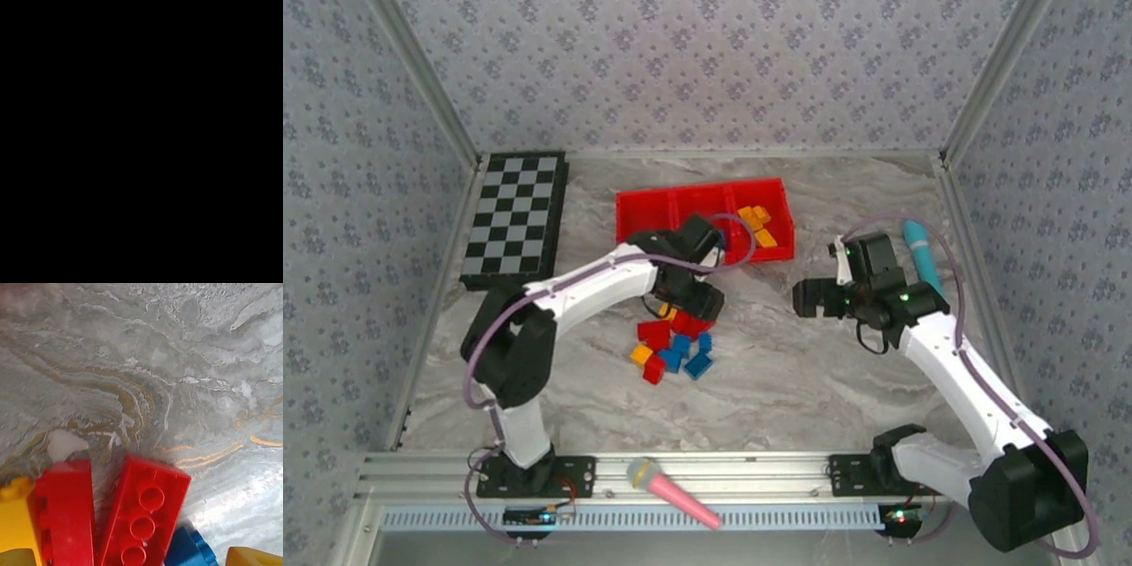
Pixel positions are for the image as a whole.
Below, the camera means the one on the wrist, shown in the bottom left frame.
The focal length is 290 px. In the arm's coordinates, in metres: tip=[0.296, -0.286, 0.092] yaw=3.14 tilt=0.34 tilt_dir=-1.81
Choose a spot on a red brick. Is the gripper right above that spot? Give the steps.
Red brick: at (144, 530)
Going straight down, the gripper lands at: (120, 512)
Offset right in the picture ≈ 0.012 m
Offset up in the picture ≈ -0.009 m
Picture right, in the arm's axes = (cos(yaw), sin(yaw)) = (cos(3.14), sin(3.14)) = (-1.000, 0.002)
Picture up, in the arm's axes = (-sin(yaw), cos(yaw)) = (-0.002, -1.000)
Move = offset right × picture right + offset up × picture up = 0.012 × (-1.000, 0.002) + (-0.009) × (-0.002, -1.000) = (-0.012, 0.009) m
Target = tip + move = (0.296, -0.286) + (-0.012, 0.009) = (0.284, -0.277) m
Length of the move = √((-0.012)² + 0.009²) = 0.015 m
Lined up (within 0.02 m)? 0.015 < 0.02, so yes
